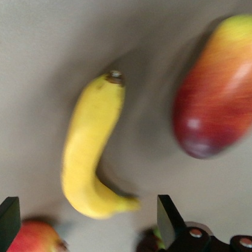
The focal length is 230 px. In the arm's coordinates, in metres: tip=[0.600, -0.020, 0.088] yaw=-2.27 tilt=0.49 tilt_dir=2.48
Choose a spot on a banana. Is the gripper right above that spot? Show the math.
Banana: at (90, 150)
Where the gripper would land: (91, 143)
Offset right in the image: about -0.001 m
Offset up in the image: about -0.009 m
Image right, in the arm's axes = (cos(yaw), sin(yaw)) = (cos(-2.27), sin(-2.27)) = (-0.644, -0.765)
Image up, in the arm's axes = (-sin(yaw), cos(yaw)) = (0.765, -0.644)
Move = offset right * image right + offset up * image up = -0.001 * (-0.644, -0.765) + (-0.009) * (0.765, -0.644) = (-0.006, 0.007) m
New position = tip + move = (0.600, -0.020) + (-0.006, 0.007) = (0.594, -0.013) m
Length of the move = sqrt((-0.006)^2 + 0.007^2) = 0.009 m
Lined up (within 0.02 m)? 0.009 < 0.02, so yes
